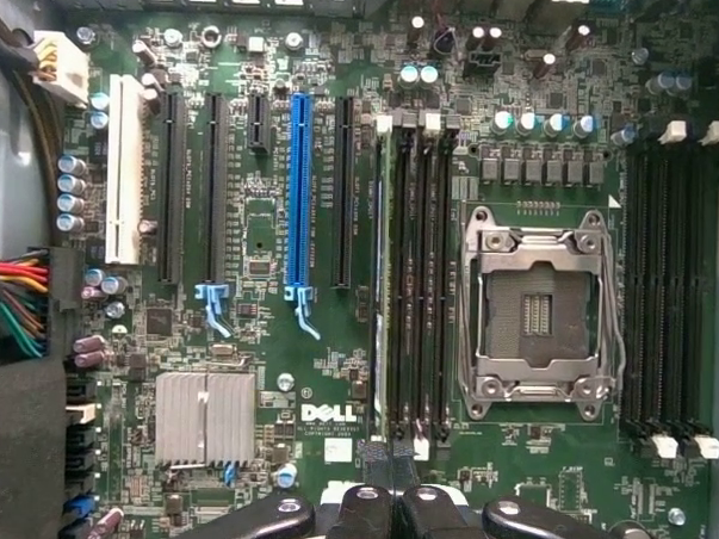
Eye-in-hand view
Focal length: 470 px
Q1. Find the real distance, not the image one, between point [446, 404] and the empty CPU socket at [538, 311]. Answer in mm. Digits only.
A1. 64

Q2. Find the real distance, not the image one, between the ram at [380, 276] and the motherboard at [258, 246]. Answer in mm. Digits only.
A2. 61

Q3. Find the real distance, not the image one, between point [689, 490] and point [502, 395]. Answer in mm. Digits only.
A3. 110

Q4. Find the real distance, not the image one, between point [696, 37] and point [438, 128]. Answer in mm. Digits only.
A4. 147

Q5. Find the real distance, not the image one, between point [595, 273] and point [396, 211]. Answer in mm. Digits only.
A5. 100

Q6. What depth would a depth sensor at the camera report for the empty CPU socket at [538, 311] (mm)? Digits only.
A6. 228

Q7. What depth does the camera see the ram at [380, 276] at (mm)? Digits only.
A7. 225

